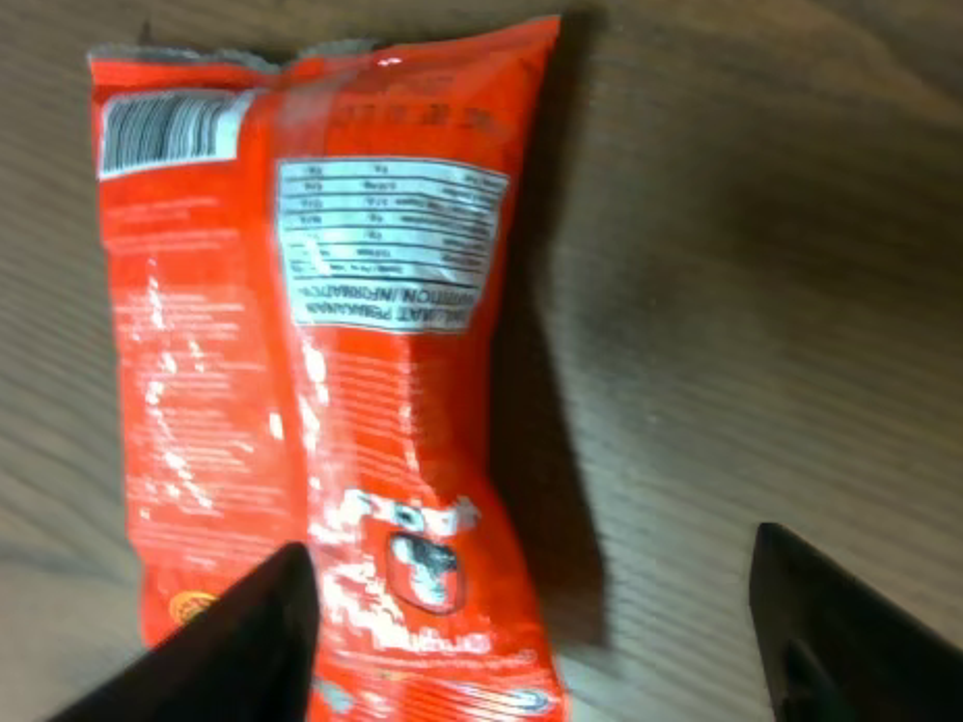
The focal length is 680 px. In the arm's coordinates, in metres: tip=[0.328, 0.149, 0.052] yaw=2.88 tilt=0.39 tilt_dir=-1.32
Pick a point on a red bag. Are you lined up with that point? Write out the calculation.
Red bag: at (308, 183)
Where the gripper would land: (572, 471)
Error right in the image ≈ -0.043 m
Error up in the image ≈ 0.062 m
Image right, in the arm's axes = (cos(yaw), sin(yaw)) = (cos(2.88), sin(2.88)) = (-0.966, 0.259)
Image up, in the arm's axes = (-sin(yaw), cos(yaw)) = (-0.259, -0.966)
Move = error right · image right + error up · image up = -0.043 · (-0.966, 0.259) + 0.062 · (-0.259, -0.966) = (0.025, -0.071) m
Goal = tip + move = (0.328, 0.149) + (0.025, -0.071) = (0.353, 0.078) m
Length of the move = √(0.025² + (-0.071)²) = 0.075 m
Lined up (within 0.02 m)? 0.075 ≥ 0.02, so no
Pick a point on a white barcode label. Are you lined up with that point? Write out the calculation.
White barcode label: at (171, 129)
Where the gripper would land: (572, 471)
Error right in the image ≈ -0.077 m
Error up in the image ≈ 0.075 m
Image right, in the arm's axes = (cos(yaw), sin(yaw)) = (cos(2.88), sin(2.88)) = (-0.966, 0.259)
Image up, in the arm's axes = (-sin(yaw), cos(yaw)) = (-0.259, -0.966)
Move = error right · image right + error up · image up = -0.077 · (-0.966, 0.259) + 0.075 · (-0.259, -0.966) = (0.055, -0.092) m
Goal = tip + move = (0.328, 0.149) + (0.055, -0.092) = (0.383, 0.057) m
Length of the move = √(0.055² + (-0.092)²) = 0.107 m
Lined up (within 0.02 m)? 0.107 ≥ 0.02, so no
